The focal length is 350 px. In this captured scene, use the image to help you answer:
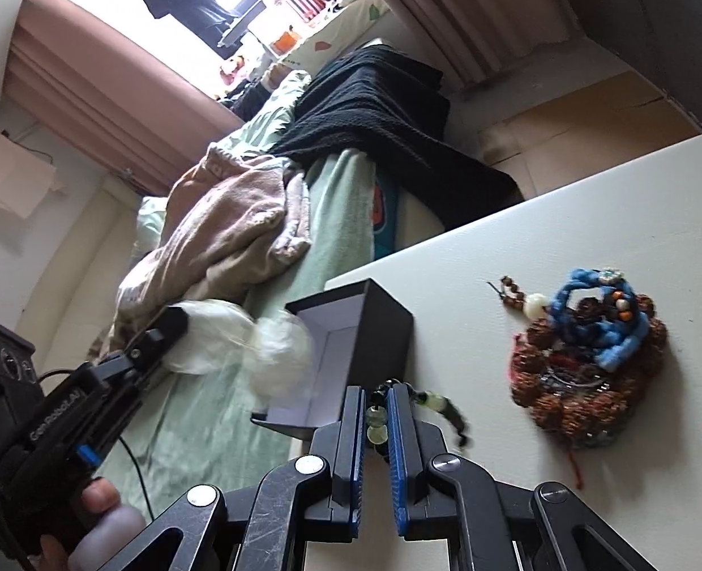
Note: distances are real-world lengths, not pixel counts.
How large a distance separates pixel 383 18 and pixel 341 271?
4.403ft

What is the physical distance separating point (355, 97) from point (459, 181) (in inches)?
12.49

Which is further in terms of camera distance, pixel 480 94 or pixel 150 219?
pixel 480 94

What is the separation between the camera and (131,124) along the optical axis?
1.60m

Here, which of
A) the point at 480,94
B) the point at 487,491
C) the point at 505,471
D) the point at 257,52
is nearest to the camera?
the point at 487,491

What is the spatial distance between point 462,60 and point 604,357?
145.8 centimetres

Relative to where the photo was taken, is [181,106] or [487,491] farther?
[181,106]

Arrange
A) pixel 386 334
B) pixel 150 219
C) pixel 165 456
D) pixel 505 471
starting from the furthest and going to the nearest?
pixel 150 219 → pixel 165 456 → pixel 386 334 → pixel 505 471

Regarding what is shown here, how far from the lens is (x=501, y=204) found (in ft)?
2.78

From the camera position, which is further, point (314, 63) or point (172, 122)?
point (172, 122)

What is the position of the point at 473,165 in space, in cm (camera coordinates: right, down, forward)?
(28.7, -29.2, 76.6)

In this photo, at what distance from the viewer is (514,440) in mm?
172

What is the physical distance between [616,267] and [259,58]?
2.38m

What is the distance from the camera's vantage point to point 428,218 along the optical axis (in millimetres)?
755

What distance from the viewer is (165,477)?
43.8 centimetres

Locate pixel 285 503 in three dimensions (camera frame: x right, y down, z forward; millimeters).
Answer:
(-15, 45, 62)

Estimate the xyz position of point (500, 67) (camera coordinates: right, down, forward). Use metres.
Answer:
(0.609, -0.940, 1.170)

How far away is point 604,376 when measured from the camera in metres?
0.14

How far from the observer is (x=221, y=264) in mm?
518

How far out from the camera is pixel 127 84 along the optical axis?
1371 millimetres

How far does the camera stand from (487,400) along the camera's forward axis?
0.20m

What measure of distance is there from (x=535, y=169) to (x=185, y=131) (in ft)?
5.73

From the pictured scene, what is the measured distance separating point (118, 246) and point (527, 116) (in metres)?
2.38
